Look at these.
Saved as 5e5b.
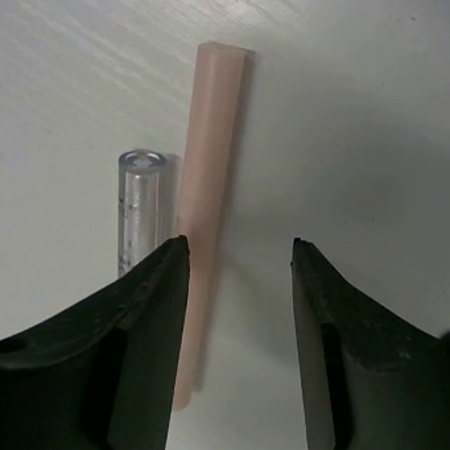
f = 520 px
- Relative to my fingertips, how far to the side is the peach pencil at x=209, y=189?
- left 1.0 centimeters
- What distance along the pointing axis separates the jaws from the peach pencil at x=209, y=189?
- approx. 2.0 centimeters
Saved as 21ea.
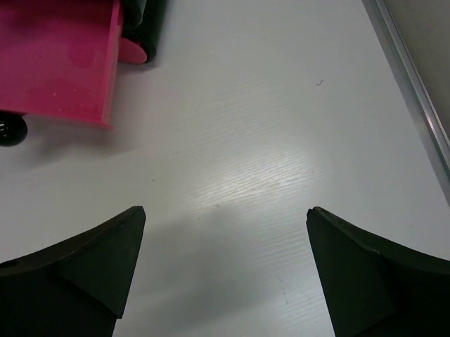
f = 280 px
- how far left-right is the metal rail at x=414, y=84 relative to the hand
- right 23.9 centimeters
